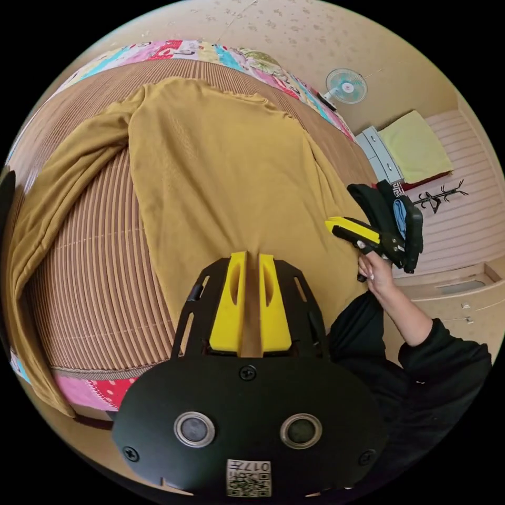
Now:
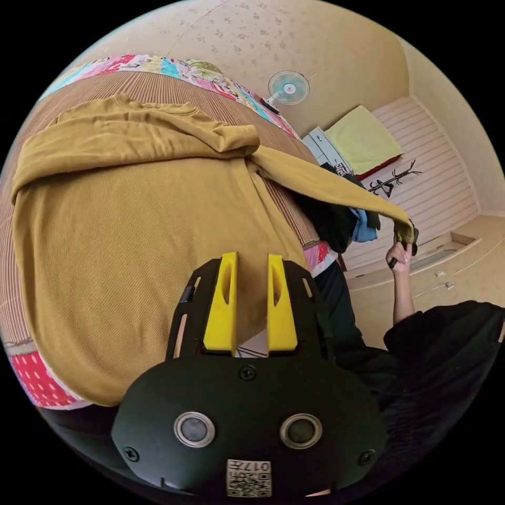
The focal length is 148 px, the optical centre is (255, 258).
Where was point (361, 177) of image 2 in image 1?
[410, 186]
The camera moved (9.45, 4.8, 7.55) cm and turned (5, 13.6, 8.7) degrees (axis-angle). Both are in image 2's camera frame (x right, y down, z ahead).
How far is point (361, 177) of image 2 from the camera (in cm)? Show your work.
Match in image 1: (410, 186)
Lens distortion: too large to triangulate
Depth by eye ≈ 193.1 cm
